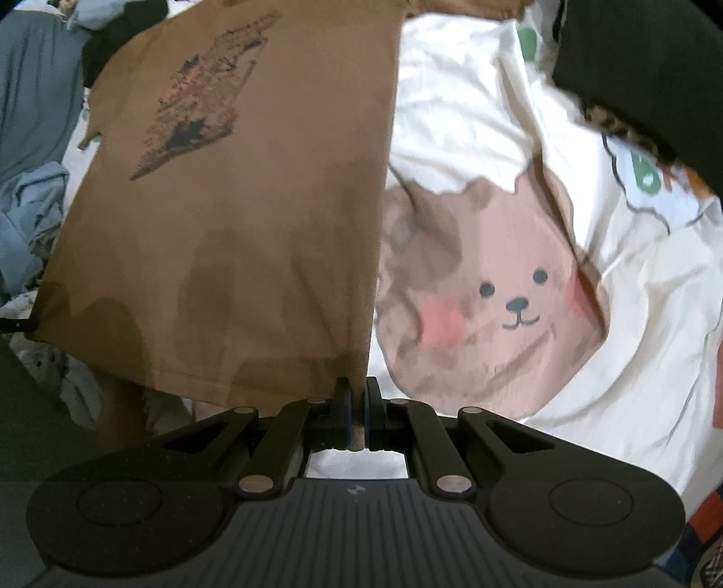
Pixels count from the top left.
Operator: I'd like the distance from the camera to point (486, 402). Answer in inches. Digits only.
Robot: 8.8
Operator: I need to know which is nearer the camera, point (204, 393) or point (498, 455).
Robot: point (498, 455)
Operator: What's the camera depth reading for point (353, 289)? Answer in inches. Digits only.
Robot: 6.1
